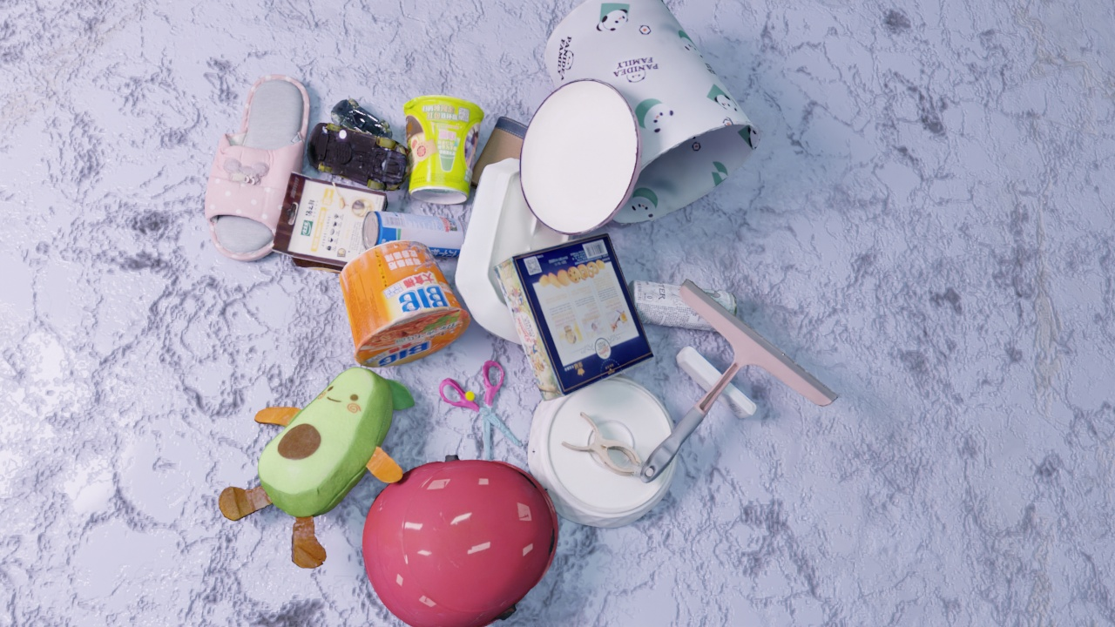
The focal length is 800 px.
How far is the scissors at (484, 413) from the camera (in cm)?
104.8
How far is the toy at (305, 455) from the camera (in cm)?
95.6
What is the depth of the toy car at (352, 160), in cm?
106.9
